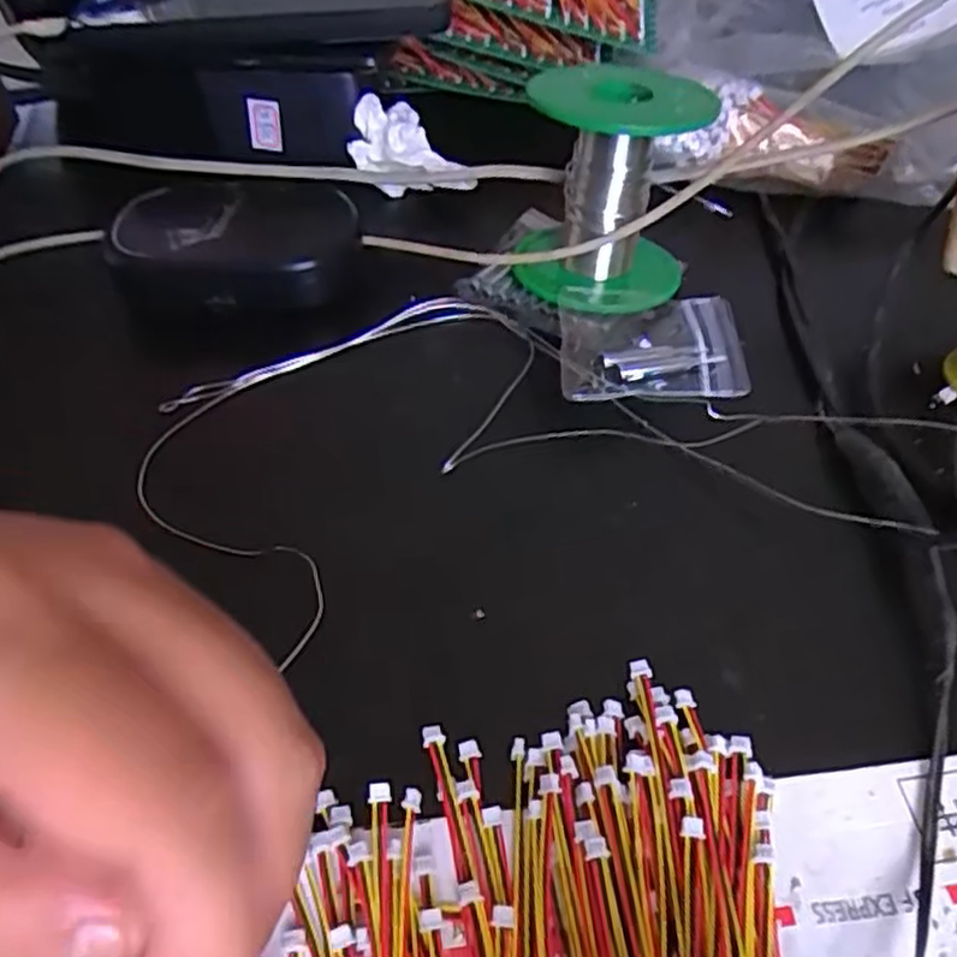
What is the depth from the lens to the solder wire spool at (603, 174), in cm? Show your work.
Opposite edges: (613, 63), (613, 315)
True span across the line of sight ≈ 9.7 cm
Span in the image = 315 - 63 = 252 px
Focal length ≈ 820 px
Distance from the camera = focal length × true span / span in the image = 820 × 9.7 / 252 = 31.6 cm
